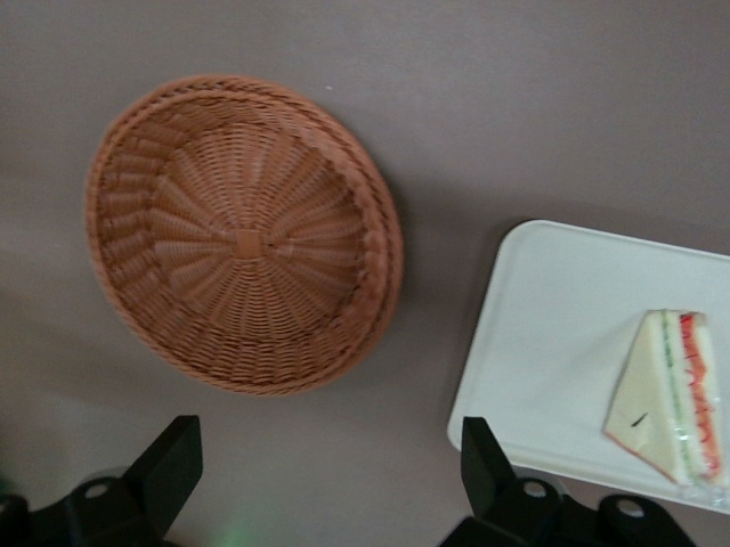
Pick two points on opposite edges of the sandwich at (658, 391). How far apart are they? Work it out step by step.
Physical span ≈ 14.1 cm
Edge pixels: (651, 311), (666, 476)
Span in pixels = √((666 − 651)² + (476 − 311)²) = 166 px
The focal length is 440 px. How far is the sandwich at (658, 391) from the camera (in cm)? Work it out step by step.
Depth = focal length × physical span / span in pixels = 440 × 14.1 / 166 = 37.4 cm
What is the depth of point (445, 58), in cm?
36.6
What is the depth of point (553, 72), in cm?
35.8
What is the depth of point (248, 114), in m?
0.380
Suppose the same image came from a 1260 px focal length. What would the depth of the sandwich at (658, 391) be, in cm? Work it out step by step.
Depth = focal length × physical span / span in pixels = 1260 × 14.1 / 166 = 107.0 cm
